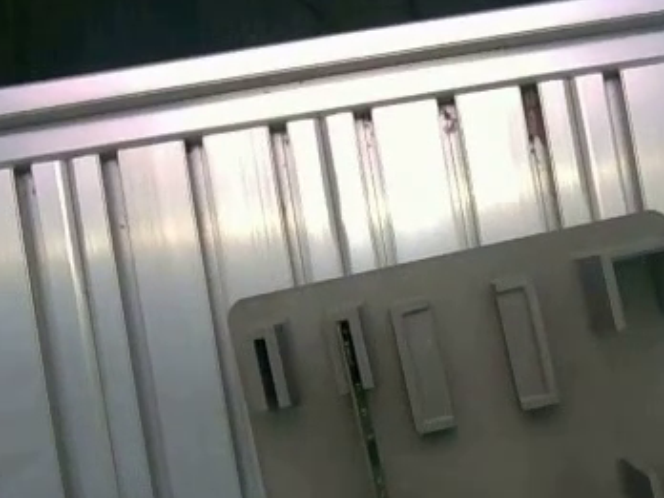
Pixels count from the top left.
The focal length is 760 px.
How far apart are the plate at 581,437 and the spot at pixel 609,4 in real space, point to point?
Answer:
Looks like 20.3 cm.
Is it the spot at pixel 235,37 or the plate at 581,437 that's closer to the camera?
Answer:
The plate at 581,437 is the nearer one.
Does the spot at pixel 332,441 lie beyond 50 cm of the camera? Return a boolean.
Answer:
false
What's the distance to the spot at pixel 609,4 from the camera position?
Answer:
The camera is 34.8 cm from the spot at pixel 609,4.
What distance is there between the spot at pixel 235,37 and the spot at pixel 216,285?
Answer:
That's roughly 93.2 cm.
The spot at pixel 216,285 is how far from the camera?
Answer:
The camera is 36.1 cm from the spot at pixel 216,285.
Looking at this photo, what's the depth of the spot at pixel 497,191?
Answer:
Somewhere near 34.9 cm.
